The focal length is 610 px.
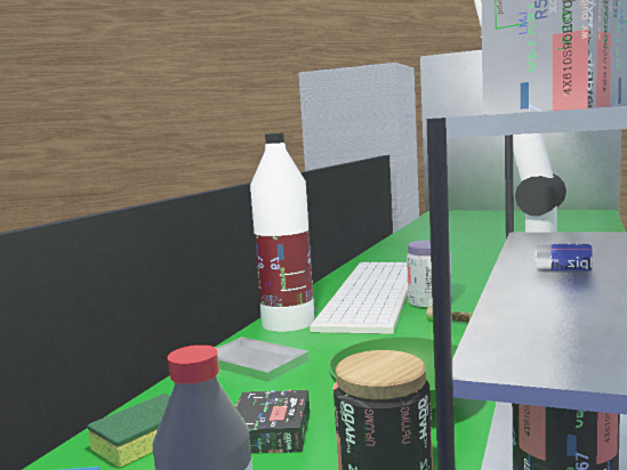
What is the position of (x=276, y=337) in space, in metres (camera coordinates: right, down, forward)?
(-0.057, 0.158, 0.942)

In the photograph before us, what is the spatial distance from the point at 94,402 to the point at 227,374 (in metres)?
0.228

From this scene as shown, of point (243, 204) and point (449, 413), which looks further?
point (243, 204)

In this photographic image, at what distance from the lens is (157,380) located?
3.343 ft

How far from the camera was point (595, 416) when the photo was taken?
0.406 meters

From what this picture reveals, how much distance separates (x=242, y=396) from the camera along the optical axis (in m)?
0.670

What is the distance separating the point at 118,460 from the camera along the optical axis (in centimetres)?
59.0

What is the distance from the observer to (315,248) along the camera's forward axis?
1.626m

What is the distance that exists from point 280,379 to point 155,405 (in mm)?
174

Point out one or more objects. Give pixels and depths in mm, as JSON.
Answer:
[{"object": "sponge", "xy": [128, 431], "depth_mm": 605}, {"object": "bottle", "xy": [282, 240], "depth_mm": 943}, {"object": "can", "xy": [564, 458], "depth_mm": 414}, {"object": "battery", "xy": [564, 257], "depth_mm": 573}]

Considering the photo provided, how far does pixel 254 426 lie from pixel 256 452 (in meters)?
0.026

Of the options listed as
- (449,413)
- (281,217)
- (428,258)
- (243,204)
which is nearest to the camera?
(449,413)

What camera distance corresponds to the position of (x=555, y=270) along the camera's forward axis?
586mm

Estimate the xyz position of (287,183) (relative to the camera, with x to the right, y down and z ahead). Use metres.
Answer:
(-0.040, -0.080, 0.932)

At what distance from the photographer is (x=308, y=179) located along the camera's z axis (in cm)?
158.1

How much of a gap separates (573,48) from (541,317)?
20.6 centimetres

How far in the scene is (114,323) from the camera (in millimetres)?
926

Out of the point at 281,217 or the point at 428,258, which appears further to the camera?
the point at 428,258
